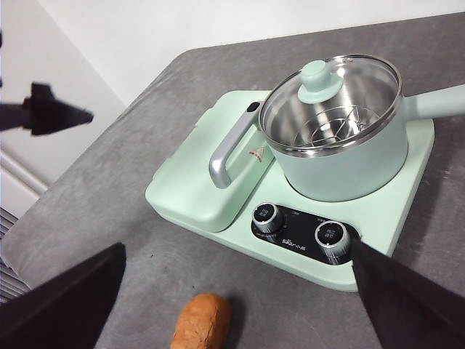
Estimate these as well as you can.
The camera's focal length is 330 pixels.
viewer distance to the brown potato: 37 cm.
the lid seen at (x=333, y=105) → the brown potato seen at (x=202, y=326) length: 29 cm.
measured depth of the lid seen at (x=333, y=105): 36 cm.
